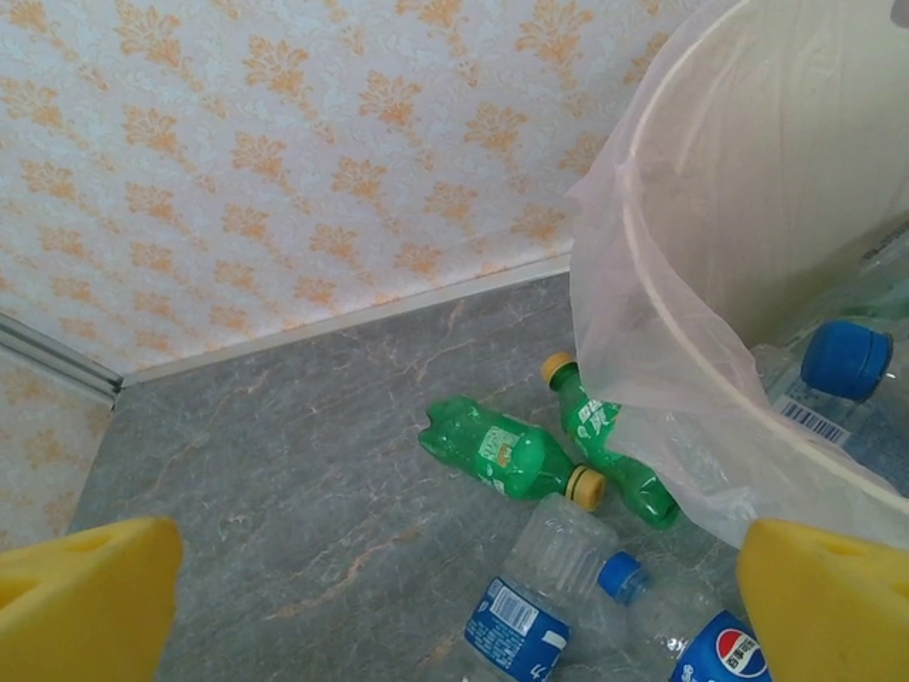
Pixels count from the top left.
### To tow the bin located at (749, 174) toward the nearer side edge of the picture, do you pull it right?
Yes

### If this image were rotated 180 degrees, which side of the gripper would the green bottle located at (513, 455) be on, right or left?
Left

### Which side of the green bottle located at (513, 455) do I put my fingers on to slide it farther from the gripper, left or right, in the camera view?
Left

